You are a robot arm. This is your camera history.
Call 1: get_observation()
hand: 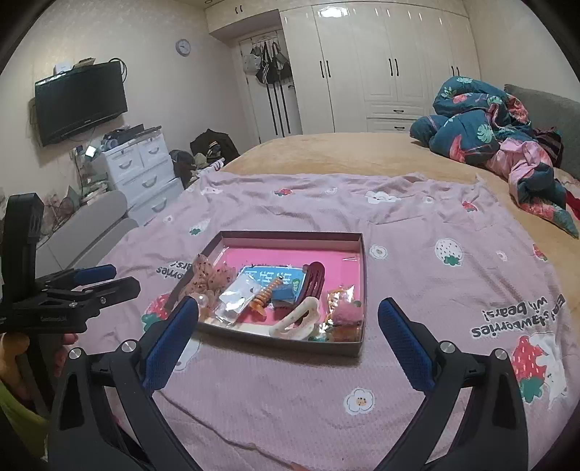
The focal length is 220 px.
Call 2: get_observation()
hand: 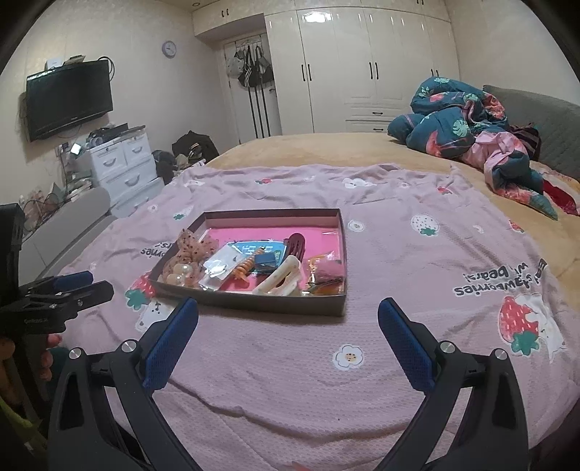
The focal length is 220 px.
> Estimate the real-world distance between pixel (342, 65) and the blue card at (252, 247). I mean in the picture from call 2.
263.8 cm
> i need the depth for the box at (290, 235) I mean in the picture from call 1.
44.4 cm
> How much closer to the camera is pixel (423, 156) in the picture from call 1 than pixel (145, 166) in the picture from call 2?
45.0 cm
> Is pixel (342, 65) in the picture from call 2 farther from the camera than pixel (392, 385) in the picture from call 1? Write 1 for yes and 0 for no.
1
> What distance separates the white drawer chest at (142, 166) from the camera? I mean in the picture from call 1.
124.7 cm
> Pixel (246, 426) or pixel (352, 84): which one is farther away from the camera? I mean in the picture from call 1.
pixel (352, 84)
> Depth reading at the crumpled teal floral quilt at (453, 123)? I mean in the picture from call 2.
76.5 cm
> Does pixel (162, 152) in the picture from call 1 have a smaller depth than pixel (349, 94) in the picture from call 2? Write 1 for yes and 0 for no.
1
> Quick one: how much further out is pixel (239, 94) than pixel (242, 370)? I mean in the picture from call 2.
264.3 cm
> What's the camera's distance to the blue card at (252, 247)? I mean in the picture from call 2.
40.9 cm
